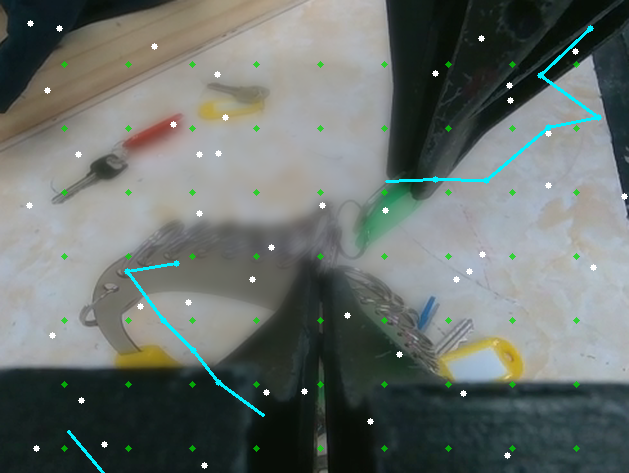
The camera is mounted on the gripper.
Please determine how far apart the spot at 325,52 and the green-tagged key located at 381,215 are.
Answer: roughly 314 mm
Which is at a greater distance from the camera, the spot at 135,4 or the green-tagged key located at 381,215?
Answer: The spot at 135,4 is more distant.
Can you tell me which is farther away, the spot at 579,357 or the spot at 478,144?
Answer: It's the spot at 478,144.
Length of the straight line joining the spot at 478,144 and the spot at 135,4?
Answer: About 281 mm.
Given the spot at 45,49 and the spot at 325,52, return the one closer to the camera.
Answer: Looks like the spot at 45,49.
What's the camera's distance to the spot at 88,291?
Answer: The depth is 279 mm.
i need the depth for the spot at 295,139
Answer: Looks like 355 mm.
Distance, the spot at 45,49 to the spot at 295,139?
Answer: That's roughly 169 mm.
